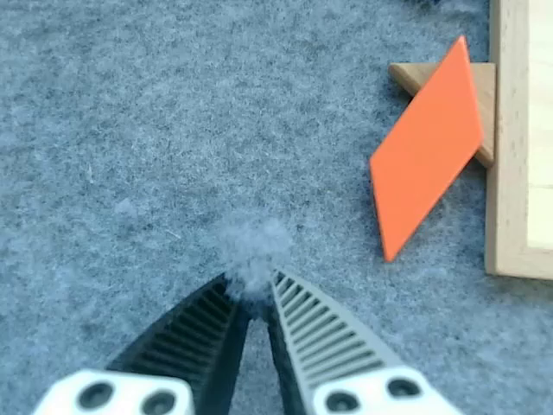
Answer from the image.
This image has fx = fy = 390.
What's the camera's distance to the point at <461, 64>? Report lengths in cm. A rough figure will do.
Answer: 11 centimeters.
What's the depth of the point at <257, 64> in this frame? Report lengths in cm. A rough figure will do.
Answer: 14 centimeters.
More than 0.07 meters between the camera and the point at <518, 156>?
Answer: Yes.
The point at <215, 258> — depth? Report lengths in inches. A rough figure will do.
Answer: 5 inches.
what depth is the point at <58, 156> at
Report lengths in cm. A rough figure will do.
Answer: 14 centimeters.
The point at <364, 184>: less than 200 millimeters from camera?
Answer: Yes.
